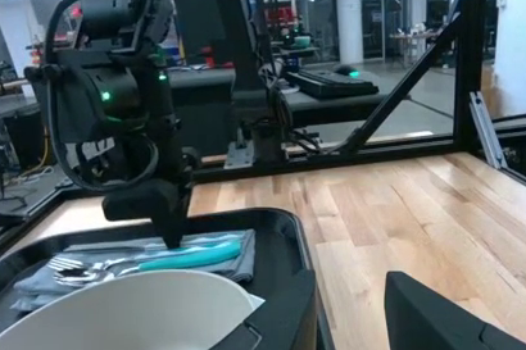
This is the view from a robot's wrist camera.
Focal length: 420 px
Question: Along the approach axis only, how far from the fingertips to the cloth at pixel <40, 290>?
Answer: 27.8 centimeters.

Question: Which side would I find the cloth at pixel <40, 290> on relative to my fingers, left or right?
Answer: Left.

